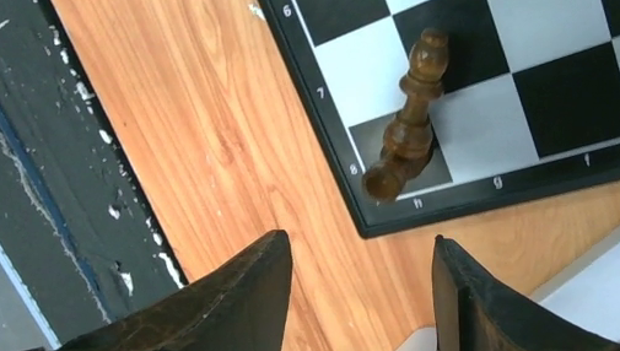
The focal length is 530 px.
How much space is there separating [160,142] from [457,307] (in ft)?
0.67

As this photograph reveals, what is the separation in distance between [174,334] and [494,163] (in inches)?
5.24

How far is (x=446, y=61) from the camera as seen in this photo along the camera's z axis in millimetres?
158

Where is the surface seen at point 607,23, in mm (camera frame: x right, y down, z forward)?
(90, -46, 149)

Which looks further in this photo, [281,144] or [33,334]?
[33,334]

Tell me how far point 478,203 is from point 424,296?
6.4cm

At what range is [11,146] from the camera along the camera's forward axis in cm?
30.5

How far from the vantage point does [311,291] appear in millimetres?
259

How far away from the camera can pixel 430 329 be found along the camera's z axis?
0.772 feet

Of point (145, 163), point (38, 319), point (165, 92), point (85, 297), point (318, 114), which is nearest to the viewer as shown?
point (318, 114)

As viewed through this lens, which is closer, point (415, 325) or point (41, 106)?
point (415, 325)

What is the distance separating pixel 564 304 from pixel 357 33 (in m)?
0.13

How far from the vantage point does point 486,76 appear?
0.559 ft

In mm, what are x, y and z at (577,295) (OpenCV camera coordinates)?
(107, 48, 197)

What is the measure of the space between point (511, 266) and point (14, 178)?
0.884 ft

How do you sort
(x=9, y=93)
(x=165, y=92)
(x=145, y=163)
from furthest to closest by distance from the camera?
(x=9, y=93)
(x=145, y=163)
(x=165, y=92)

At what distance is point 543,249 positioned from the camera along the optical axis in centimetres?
20.1

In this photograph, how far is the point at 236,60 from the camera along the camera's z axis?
0.753ft

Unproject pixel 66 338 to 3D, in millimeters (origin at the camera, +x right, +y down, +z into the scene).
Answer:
(-151, 103, 353)

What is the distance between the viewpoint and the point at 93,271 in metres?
0.32

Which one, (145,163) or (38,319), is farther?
(38,319)

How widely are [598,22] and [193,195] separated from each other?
0.637 feet

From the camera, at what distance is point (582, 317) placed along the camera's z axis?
0.20 meters
